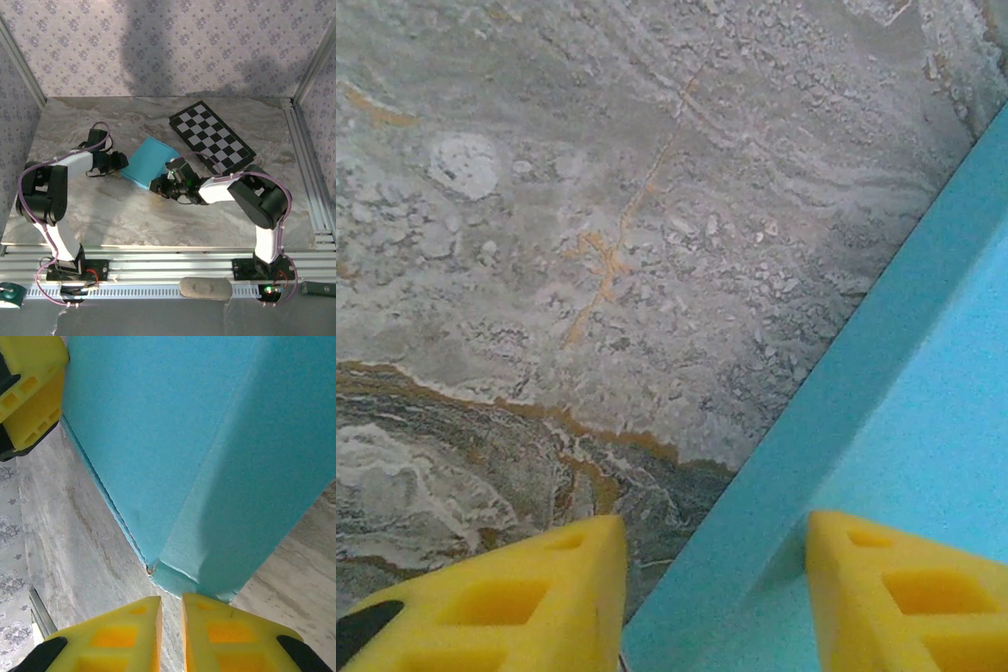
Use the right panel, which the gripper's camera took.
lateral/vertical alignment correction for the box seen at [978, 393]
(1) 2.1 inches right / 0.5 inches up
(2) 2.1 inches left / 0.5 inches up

1

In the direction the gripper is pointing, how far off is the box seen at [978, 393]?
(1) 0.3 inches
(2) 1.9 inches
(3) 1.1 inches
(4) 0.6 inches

3

